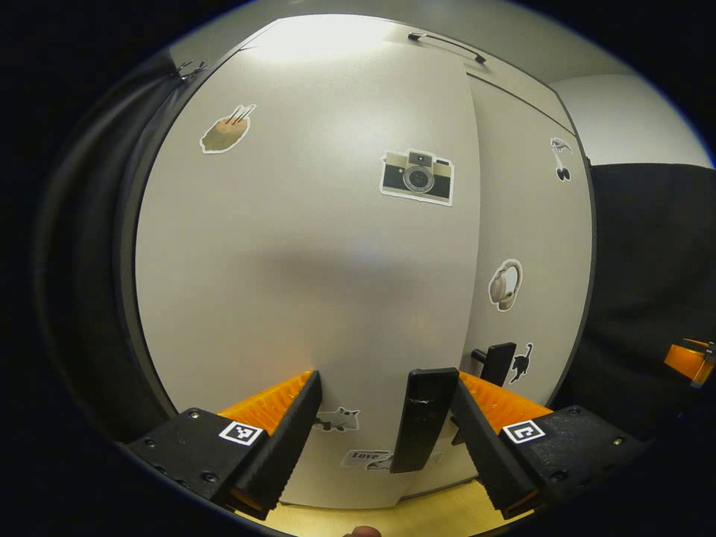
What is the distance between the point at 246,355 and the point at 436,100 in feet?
0.75

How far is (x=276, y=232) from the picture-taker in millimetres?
121

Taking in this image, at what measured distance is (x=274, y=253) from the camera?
12.1 cm

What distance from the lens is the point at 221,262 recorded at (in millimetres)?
118

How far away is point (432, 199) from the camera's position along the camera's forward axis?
0.13 m

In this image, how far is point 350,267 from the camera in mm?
126

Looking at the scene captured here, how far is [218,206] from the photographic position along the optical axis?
115mm

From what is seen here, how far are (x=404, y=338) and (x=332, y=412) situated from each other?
79mm

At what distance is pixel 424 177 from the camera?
126 mm

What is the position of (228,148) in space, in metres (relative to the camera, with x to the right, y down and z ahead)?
(-0.081, -0.083, 0.113)

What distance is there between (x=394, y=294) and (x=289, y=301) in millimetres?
58

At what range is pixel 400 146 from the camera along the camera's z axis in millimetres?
123

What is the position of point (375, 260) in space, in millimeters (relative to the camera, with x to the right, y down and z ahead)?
(9, -5, 127)

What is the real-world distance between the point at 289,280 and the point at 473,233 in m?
0.11
